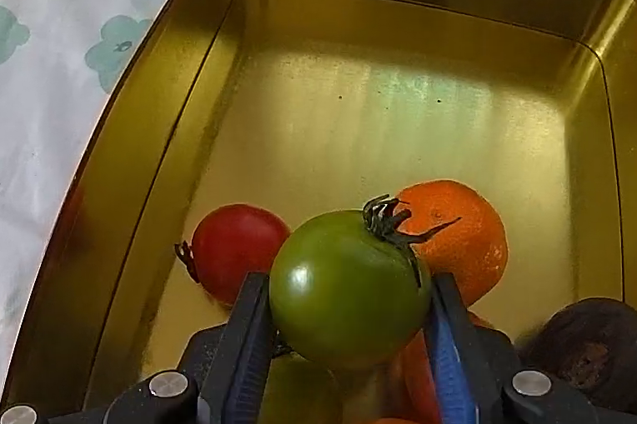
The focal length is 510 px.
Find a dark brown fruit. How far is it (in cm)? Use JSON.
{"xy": [593, 352], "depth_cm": 12.8}
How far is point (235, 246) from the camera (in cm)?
14.1
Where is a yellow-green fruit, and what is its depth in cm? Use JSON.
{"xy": [293, 411], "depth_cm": 11.5}
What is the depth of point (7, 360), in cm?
13.8
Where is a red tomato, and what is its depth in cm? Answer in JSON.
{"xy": [238, 252], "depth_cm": 14.1}
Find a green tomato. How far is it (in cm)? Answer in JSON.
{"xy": [348, 290], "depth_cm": 9.8}
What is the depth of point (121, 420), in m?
0.066
